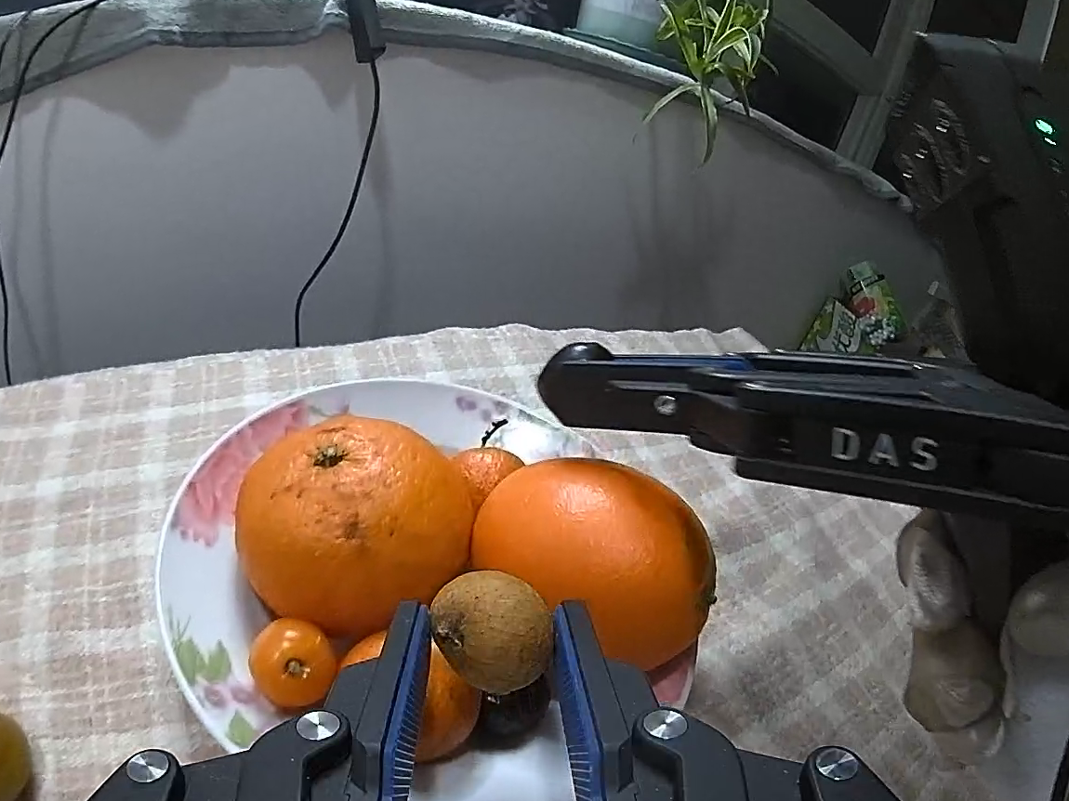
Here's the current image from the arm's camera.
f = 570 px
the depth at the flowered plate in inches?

Along the camera's viewing axis, the flowered plate is 5.3 in out.

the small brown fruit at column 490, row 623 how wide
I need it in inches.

The estimated width of the small brown fruit at column 490, row 623 is 0.9 in.

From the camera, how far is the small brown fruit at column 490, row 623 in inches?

The small brown fruit at column 490, row 623 sits 4.4 in from the camera.

